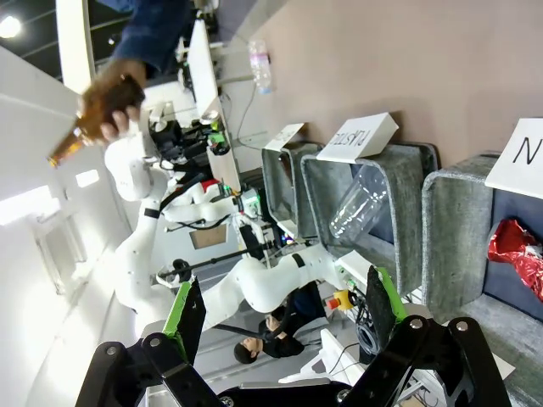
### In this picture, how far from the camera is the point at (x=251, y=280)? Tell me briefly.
The point at (x=251, y=280) has a depth from the camera of 0.910 m.

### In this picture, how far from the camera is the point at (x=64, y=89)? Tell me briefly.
The point at (x=64, y=89) has a depth from the camera of 3.284 m.

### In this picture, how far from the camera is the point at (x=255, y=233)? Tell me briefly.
The point at (x=255, y=233) has a depth from the camera of 2.110 m.

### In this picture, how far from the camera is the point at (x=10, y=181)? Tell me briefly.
The point at (x=10, y=181) has a depth from the camera of 1.768 m.

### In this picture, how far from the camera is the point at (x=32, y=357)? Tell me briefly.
The point at (x=32, y=357) has a depth from the camera of 1.402 m.

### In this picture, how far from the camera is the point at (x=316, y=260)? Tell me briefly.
The point at (x=316, y=260) has a depth from the camera of 0.968 m.

